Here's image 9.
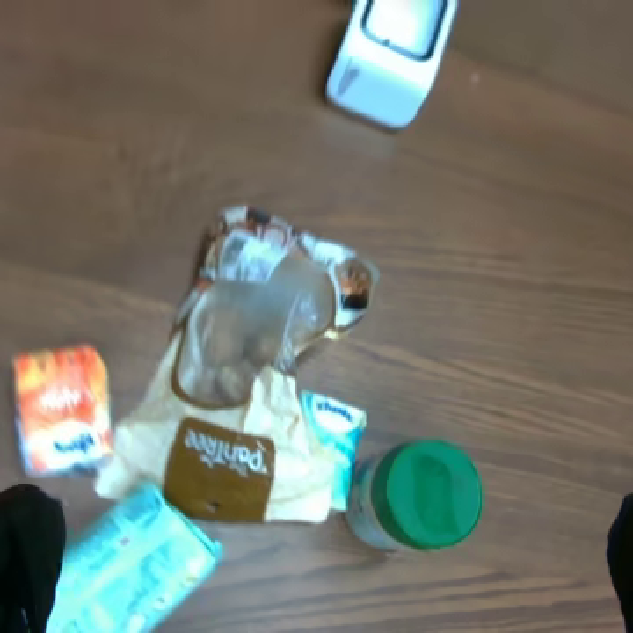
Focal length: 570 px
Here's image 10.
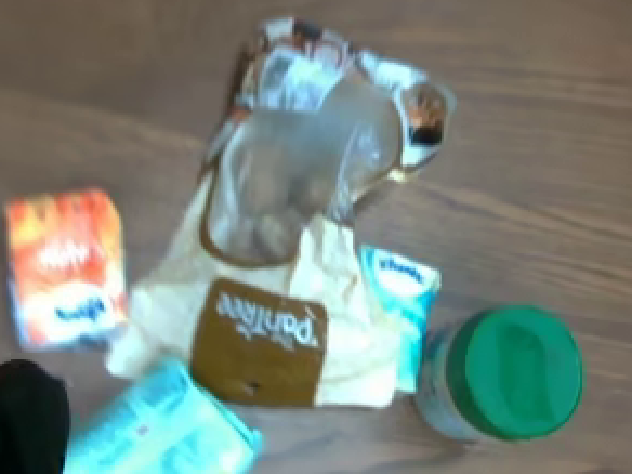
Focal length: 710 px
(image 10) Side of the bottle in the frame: right.
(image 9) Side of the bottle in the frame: right.
